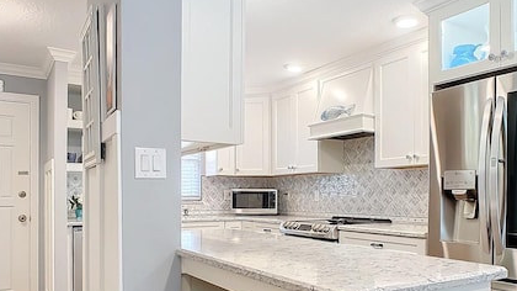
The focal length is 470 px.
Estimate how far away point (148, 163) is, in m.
1.879
